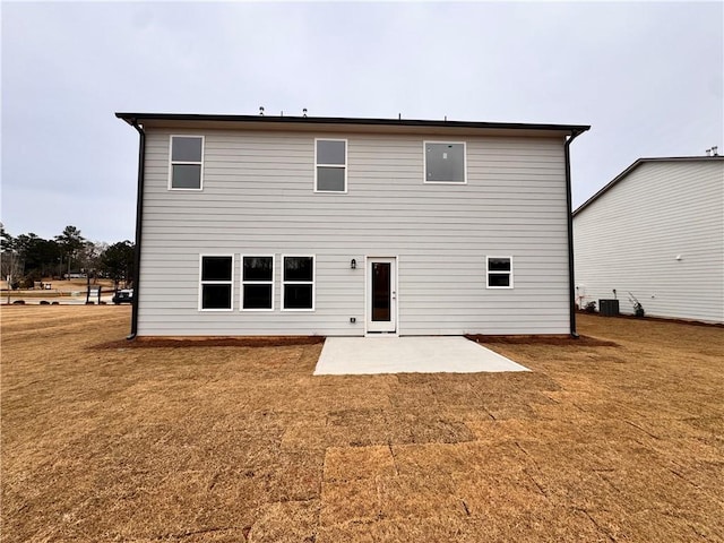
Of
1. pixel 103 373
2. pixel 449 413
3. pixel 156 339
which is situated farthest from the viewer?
pixel 156 339

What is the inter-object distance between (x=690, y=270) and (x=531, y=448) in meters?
13.7

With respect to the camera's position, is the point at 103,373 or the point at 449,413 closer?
the point at 449,413

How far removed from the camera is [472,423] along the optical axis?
129 inches

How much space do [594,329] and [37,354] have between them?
14.6 m

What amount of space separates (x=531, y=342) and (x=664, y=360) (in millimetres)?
2340

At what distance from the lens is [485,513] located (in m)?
1.96

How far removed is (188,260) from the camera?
765cm

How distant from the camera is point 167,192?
770 centimetres

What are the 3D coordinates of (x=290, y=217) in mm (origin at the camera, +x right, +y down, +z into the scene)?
(-1793, -1341, 7844)

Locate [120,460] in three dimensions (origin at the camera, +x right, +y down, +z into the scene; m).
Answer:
(-1.99, 1.56, 2.59)

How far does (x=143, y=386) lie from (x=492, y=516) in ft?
15.4

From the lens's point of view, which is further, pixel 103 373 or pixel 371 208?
pixel 371 208

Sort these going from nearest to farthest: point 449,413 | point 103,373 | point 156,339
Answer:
point 449,413, point 103,373, point 156,339

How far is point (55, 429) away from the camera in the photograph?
313 cm

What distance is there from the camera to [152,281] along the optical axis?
24.8 ft

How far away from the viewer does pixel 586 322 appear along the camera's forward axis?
11.9m

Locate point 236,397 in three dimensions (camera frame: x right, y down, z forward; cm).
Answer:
(-160, 161, 402)

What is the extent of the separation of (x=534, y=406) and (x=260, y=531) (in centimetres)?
323

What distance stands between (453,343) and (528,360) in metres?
1.63

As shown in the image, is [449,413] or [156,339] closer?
[449,413]

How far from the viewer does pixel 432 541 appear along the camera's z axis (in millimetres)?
1746

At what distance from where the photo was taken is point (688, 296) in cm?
1147
